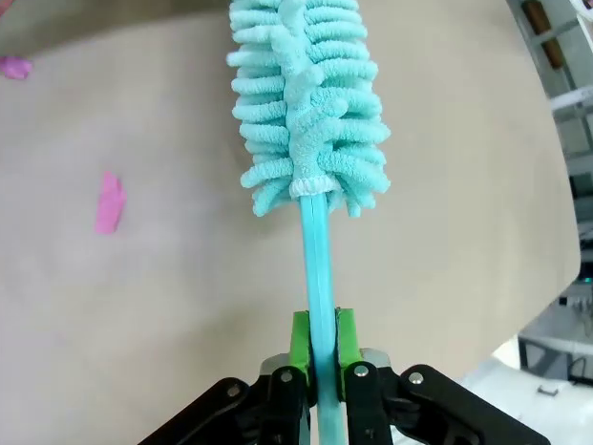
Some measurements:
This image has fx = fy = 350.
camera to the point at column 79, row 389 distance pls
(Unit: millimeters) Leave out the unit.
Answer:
206
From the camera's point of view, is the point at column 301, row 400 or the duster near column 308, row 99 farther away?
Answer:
duster near column 308, row 99
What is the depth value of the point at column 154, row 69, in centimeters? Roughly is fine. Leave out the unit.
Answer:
24
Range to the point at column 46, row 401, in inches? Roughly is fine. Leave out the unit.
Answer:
8
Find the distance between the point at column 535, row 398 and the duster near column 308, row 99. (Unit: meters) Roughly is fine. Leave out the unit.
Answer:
0.52
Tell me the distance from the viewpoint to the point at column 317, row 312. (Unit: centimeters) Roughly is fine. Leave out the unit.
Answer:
13
